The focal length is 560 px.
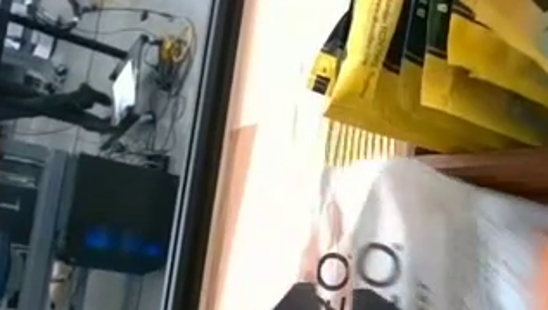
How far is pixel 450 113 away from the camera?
12.6 centimetres

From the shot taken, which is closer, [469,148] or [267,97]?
[469,148]

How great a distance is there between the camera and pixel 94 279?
9.798 feet

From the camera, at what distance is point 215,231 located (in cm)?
38.7

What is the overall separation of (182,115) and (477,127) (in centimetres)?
271.1

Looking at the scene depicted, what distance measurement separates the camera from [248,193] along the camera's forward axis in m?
0.361

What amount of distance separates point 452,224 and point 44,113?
334.8 cm

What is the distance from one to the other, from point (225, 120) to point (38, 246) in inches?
96.93

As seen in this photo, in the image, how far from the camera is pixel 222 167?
1.309 feet

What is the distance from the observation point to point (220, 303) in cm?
35.7

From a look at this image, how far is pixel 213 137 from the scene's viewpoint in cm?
40.6

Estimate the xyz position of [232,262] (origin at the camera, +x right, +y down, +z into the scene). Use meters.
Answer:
(-0.027, 0.069, 0.356)

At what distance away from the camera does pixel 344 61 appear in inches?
5.60

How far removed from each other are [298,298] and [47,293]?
112.26 inches

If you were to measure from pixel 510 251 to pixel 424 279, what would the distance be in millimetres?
24

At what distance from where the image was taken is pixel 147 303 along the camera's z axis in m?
2.659

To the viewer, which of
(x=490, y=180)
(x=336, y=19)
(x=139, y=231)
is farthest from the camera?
(x=139, y=231)

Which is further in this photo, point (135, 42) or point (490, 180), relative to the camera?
point (135, 42)

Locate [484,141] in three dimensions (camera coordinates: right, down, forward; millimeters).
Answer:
(54, -3, 143)

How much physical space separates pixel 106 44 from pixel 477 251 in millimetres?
3738

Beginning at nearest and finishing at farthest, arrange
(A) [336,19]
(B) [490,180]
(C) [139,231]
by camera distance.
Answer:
(B) [490,180] < (A) [336,19] < (C) [139,231]

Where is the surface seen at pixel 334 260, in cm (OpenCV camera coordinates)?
(1.2, 2.2, 11.3)

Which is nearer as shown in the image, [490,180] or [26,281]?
[490,180]
